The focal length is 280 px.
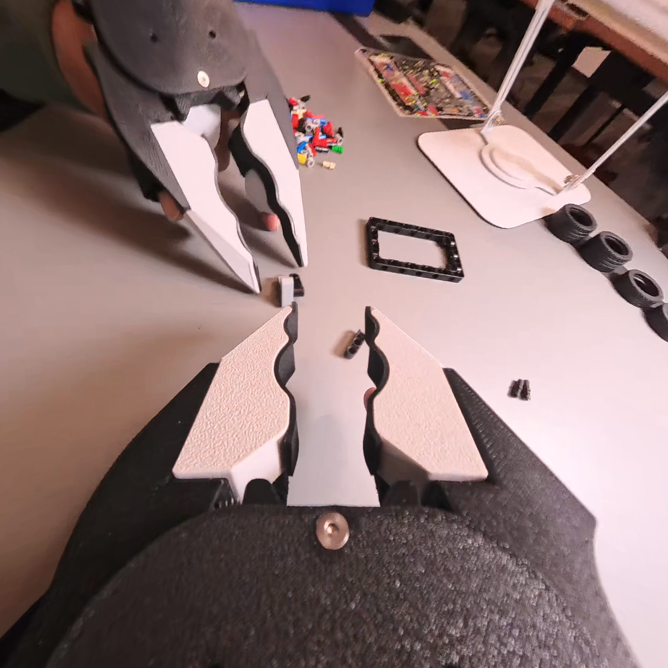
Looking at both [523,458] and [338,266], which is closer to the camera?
[523,458]

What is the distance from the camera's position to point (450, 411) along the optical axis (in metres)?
0.077

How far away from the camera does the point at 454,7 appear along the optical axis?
2.051m

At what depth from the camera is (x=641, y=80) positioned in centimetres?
105.2

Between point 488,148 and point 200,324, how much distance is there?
1.382 ft

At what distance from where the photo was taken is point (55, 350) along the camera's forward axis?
159mm

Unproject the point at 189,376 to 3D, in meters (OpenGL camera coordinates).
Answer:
(-0.087, -0.026, -0.169)

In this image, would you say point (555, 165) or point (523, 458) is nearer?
point (523, 458)

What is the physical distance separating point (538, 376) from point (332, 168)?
0.894 ft

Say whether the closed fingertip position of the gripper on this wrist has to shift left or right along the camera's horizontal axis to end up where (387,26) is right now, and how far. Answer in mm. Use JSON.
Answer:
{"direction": "right", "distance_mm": 97}

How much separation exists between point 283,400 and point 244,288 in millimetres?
144

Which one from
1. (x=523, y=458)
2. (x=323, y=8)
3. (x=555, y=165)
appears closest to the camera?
(x=523, y=458)

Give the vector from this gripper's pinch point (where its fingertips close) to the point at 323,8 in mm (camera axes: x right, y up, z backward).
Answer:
(-18, 529, -315)

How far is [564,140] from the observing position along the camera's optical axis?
1.567 metres

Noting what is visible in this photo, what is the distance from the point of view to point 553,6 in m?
1.100

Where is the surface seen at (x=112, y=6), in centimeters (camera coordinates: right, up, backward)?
(-9.7, 14.4, -12.3)

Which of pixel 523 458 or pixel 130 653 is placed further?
pixel 523 458

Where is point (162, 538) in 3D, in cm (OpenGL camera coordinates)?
(-3.0, -3.6, -4.9)

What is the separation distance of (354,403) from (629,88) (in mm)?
1751

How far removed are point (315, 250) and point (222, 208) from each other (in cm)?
8.6

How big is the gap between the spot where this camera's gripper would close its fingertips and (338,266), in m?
0.092

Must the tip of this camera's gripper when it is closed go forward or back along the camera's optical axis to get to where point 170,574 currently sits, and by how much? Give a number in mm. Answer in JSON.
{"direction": "back", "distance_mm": 108}

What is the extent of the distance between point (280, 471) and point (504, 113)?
24.58 inches

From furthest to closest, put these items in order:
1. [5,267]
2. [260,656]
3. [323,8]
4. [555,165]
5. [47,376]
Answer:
[323,8], [555,165], [5,267], [47,376], [260,656]

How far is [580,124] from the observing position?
1.500 meters

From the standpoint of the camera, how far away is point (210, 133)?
0.180 metres

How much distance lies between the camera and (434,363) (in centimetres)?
9.5
